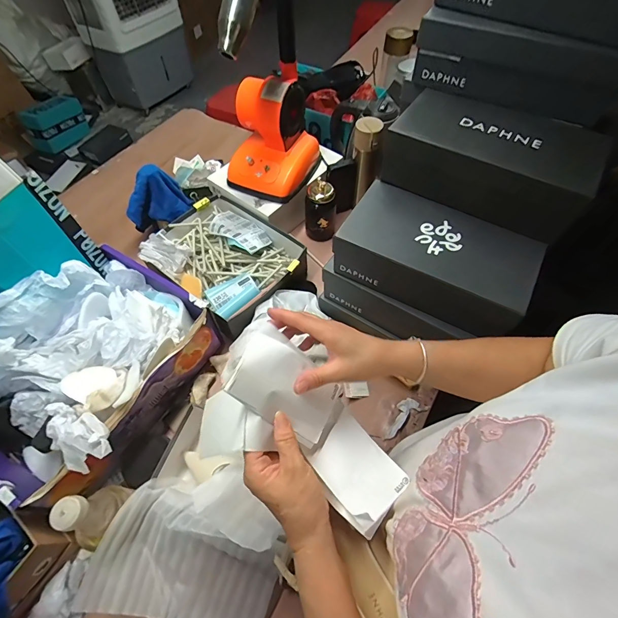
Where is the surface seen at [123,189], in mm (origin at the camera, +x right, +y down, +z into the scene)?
(-608, -393, 1146)

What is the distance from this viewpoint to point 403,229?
22.14 inches

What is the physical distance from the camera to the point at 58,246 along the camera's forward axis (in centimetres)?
63.8

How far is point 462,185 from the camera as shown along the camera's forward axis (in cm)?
52.5

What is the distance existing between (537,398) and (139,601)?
1.929ft

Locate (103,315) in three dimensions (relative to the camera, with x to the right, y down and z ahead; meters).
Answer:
(-0.396, 0.013, 0.673)

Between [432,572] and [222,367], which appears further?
[222,367]

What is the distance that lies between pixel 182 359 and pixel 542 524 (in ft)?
1.933

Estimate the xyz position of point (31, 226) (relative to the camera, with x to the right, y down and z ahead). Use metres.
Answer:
(-0.467, -0.139, 0.588)

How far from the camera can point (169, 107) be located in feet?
8.006

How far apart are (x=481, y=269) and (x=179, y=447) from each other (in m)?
0.594

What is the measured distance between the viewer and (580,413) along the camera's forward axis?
0.780 feet

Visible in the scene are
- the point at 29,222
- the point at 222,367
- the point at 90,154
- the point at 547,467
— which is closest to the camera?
the point at 547,467

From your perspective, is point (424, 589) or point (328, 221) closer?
point (424, 589)

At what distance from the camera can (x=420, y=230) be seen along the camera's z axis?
0.562m

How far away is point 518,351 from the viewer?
0.405 metres

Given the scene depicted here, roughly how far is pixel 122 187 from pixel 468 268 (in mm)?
1105

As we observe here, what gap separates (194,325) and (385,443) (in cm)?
41.9

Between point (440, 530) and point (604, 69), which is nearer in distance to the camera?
point (440, 530)

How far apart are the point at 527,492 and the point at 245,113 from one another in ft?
2.772

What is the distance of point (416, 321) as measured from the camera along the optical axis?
60.1 centimetres

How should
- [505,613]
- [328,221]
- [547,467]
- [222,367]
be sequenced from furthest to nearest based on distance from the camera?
1. [328,221]
2. [222,367]
3. [547,467]
4. [505,613]

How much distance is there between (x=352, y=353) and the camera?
15.01 inches
